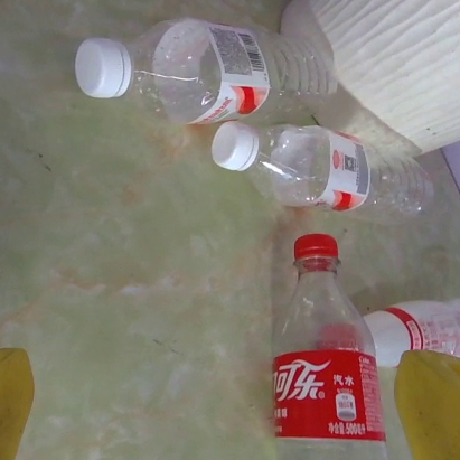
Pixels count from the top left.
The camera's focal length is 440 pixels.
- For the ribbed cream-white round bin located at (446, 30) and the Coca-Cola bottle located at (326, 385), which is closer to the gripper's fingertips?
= Coca-Cola bottle
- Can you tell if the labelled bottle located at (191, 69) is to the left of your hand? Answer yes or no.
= Yes.
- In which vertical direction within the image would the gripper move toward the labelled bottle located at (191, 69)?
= up
